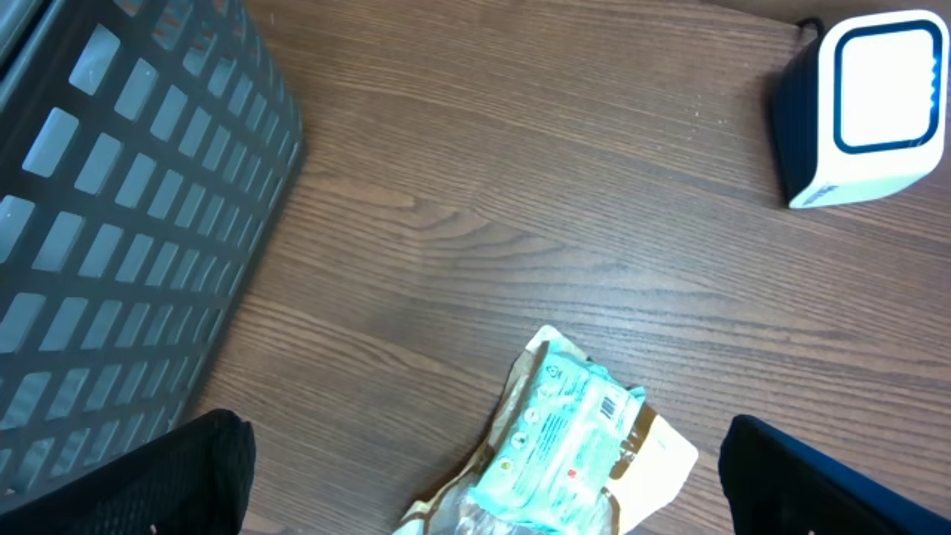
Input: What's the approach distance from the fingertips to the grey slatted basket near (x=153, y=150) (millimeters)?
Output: approximately 163 millimeters
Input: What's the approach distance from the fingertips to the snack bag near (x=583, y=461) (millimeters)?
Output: approximately 171 millimeters
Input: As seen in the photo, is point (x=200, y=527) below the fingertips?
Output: yes
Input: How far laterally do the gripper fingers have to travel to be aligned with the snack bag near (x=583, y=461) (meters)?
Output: 0.073 meters right
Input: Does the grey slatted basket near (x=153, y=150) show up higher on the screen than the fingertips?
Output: yes
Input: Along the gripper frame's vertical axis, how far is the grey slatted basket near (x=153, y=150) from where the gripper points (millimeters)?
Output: 22 millimeters up
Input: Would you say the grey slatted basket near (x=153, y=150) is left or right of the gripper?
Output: left
